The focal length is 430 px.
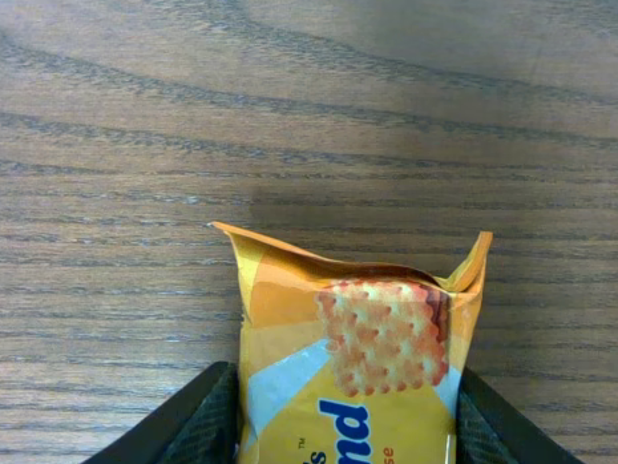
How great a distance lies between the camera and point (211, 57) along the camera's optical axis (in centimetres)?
12.1

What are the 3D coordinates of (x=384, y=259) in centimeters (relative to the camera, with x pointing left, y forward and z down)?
(-2.0, 11.1, 0.7)

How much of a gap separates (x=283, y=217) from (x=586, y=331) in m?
0.08

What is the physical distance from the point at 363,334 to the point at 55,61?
0.373 ft

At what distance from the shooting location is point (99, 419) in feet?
0.36

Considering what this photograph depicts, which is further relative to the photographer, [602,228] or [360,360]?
[602,228]

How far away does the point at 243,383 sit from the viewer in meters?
0.09

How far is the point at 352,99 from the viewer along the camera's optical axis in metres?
0.12

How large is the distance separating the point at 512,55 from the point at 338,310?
90mm

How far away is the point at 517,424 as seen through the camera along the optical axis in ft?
0.21

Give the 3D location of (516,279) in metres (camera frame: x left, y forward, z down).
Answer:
(-0.054, 0.109, 0.012)

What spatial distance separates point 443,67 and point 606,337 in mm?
83

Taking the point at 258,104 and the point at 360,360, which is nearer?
the point at 360,360

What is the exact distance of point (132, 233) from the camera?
116 millimetres

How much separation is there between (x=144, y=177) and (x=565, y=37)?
12.3 centimetres

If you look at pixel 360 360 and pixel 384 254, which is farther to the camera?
pixel 384 254

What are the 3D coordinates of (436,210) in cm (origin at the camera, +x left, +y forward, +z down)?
(-3.4, 11.2, -0.6)

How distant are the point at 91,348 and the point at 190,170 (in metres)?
0.05

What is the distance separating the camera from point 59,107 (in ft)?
0.40

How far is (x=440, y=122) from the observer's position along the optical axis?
0.12 meters

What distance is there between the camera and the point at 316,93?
11.8cm
